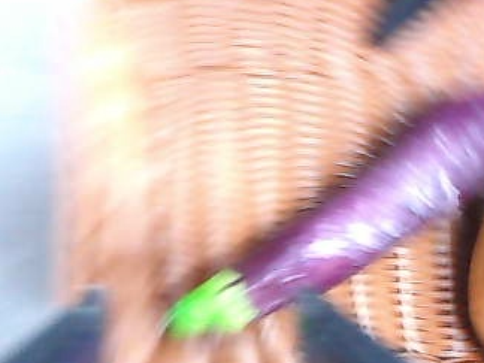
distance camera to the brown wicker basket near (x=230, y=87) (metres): 0.305
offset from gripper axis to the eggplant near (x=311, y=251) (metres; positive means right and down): [0.043, 0.050]
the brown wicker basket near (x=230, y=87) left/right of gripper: right
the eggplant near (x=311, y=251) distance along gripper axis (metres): 0.122
